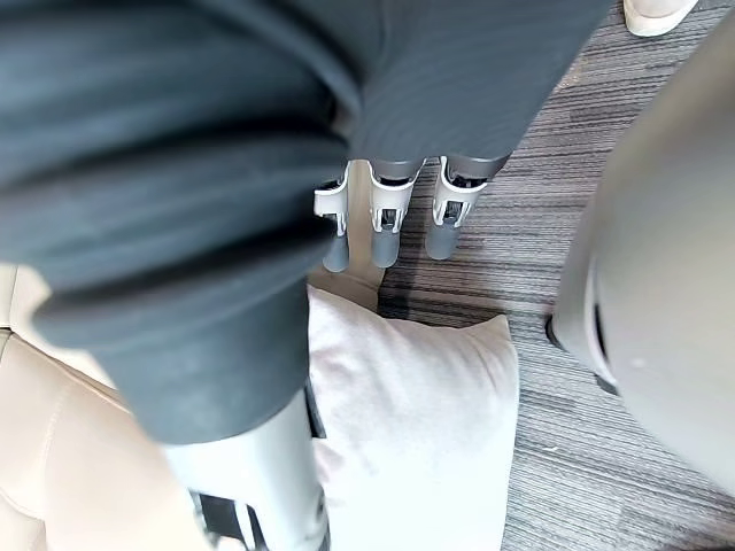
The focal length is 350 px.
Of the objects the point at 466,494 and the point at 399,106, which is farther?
the point at 466,494

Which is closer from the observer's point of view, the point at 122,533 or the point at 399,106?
the point at 399,106

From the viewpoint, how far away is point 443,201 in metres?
0.140

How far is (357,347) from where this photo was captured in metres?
0.359

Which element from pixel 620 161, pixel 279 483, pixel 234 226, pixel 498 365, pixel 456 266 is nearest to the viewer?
pixel 234 226

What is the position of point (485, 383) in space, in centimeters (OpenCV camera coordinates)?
(16.2, 11.9, 44.1)

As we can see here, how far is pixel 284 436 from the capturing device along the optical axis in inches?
2.79

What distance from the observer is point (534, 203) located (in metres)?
0.552

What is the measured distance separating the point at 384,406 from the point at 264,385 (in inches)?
12.36

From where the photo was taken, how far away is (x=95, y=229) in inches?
1.73

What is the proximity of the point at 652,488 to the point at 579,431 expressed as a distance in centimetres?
10.2

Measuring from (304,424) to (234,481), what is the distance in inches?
0.67

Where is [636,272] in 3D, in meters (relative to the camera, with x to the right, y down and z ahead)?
(0.081, -0.005, 0.100)

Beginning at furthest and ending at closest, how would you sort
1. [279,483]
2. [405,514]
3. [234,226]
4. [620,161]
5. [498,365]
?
1. [498,365]
2. [405,514]
3. [620,161]
4. [279,483]
5. [234,226]

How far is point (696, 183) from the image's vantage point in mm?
82

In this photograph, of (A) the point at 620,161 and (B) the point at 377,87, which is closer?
(B) the point at 377,87

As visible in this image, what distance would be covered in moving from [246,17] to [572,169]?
616 millimetres

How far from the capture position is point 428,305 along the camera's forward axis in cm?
62.9

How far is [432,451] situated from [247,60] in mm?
408

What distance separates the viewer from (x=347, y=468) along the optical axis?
13.07 inches

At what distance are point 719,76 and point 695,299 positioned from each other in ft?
0.171

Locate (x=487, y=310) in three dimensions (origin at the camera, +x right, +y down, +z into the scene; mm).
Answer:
(216, 34, 576)

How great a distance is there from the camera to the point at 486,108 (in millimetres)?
74
